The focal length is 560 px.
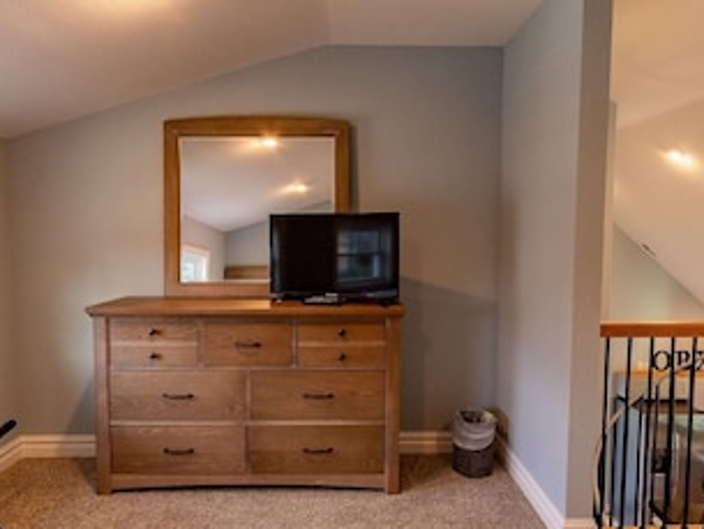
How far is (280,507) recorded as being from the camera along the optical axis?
2625 mm

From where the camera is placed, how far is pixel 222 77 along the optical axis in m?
3.21

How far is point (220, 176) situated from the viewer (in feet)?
10.6

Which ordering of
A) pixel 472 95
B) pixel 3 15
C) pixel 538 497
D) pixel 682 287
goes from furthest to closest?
pixel 682 287
pixel 472 95
pixel 538 497
pixel 3 15

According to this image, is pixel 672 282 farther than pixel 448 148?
Yes

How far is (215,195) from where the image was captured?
128 inches

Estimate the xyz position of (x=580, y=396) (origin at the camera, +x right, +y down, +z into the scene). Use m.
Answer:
(0.93, 0.53, 2.24)

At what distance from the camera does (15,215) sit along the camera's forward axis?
327 centimetres

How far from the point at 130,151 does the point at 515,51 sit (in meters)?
2.20

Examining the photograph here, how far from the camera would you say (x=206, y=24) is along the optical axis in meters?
2.52

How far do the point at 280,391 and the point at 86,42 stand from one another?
1.77m

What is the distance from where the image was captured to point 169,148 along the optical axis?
3207 millimetres

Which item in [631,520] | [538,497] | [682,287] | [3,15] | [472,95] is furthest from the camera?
[682,287]

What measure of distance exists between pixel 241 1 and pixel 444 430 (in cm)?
251

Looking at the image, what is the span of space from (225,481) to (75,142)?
81.4 inches

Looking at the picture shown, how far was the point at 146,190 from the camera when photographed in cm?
326

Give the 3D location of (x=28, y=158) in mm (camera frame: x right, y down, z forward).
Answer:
(-1841, -603, 3245)

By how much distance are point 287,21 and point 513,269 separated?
5.52 feet

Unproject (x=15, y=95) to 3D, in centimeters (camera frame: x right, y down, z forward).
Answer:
(-159, -79, 269)

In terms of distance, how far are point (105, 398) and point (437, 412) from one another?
1.81 metres

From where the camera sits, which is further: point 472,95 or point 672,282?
point 672,282

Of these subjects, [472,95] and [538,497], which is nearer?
[538,497]

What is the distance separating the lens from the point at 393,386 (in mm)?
2712
